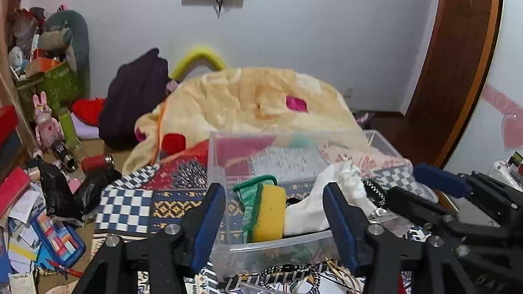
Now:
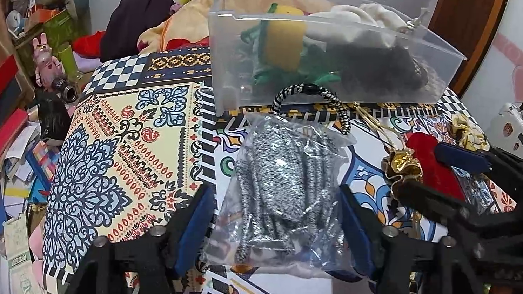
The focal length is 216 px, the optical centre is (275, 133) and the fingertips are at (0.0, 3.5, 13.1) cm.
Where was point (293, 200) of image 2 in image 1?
out of view
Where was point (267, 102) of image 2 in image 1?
[256, 273]
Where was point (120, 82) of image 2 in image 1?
[130, 225]
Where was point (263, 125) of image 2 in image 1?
out of view
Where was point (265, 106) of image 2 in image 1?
[254, 275]
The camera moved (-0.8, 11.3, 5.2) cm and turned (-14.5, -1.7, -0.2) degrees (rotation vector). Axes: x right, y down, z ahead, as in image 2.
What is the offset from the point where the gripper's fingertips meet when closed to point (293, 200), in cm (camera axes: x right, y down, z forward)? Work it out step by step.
In image 1: out of view, so can't triangulate
Estimated depth ≈ 10.1 cm
Right of the camera ≈ 0.9 cm
Down from the camera ≈ 3.3 cm
Offset = (right, down, depth) - fingertips = (0.9, 3.3, 10.1) - (0.0, 3.5, 13.1) = (0.9, -0.2, -3.0) cm
Would the fingertips close on that exact spot? maybe
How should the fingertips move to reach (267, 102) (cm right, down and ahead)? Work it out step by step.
In image 1: (256, 273)
Lens distortion: too large to triangulate
Estimated depth ≈ 16.4 cm
Right of the camera = (x - centre x) * depth / focal length = (267 - 275) * 16.4 / 216 = -0.6 cm
Down from the camera = (y - centre y) * depth / focal length = (102 - 133) * 16.4 / 216 = -2.4 cm
Offset = (right, down, depth) - fingertips = (-0.6, -2.4, 16.4) - (0.0, 3.5, 13.1) = (-0.6, -5.9, 3.3) cm
Would the fingertips close on that exact spot? no
